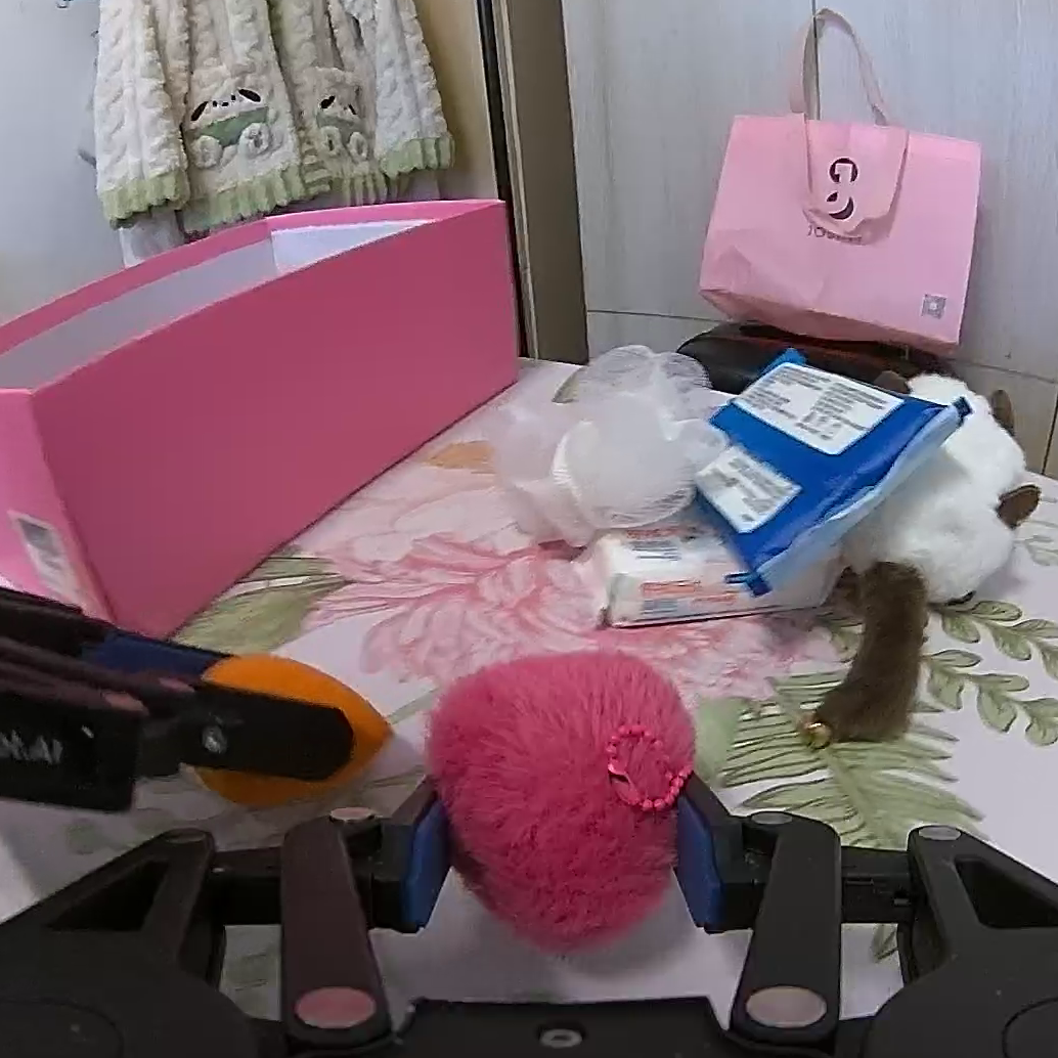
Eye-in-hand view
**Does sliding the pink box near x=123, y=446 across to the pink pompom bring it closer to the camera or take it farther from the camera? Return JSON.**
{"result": "closer"}

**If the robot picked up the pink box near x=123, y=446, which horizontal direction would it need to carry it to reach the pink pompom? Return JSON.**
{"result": "right"}

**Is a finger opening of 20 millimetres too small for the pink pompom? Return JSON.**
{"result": true}

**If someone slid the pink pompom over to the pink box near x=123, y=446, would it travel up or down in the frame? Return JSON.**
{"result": "up"}

